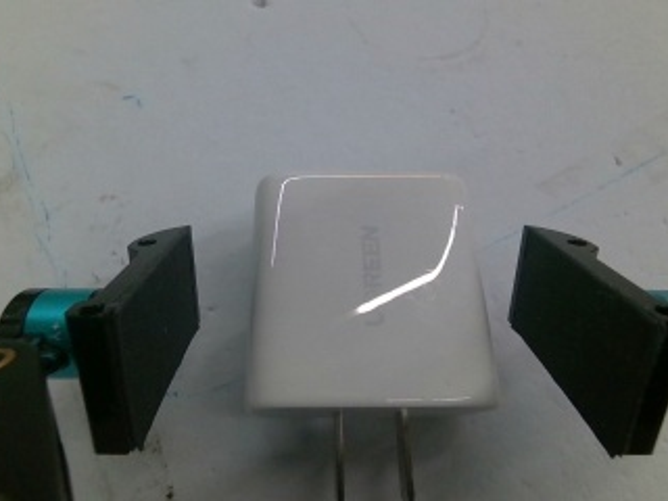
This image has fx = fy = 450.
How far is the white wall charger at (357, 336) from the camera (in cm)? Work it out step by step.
Real span ~ 4.4 cm
Opposite edges: (253, 336), (489, 336)
Span in pixels = 489 - 253 = 236 px
Distance = focal length * real span / span in pixels = 450 * 4.4 / 236 = 8.4 cm
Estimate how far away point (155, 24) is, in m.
0.15
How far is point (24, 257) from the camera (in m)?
0.12
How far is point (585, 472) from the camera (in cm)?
10.1
